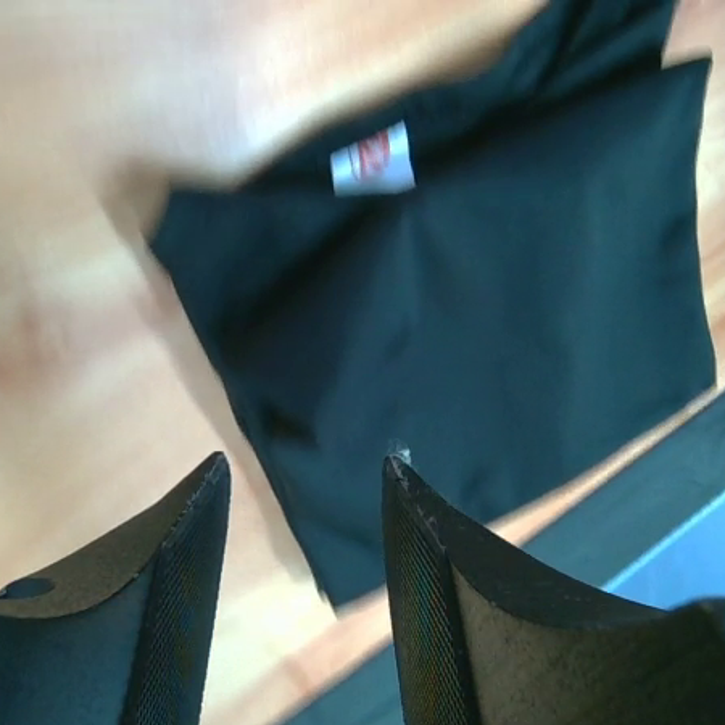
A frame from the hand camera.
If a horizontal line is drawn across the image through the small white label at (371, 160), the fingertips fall below it.
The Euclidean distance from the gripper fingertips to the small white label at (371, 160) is 0.119 m.
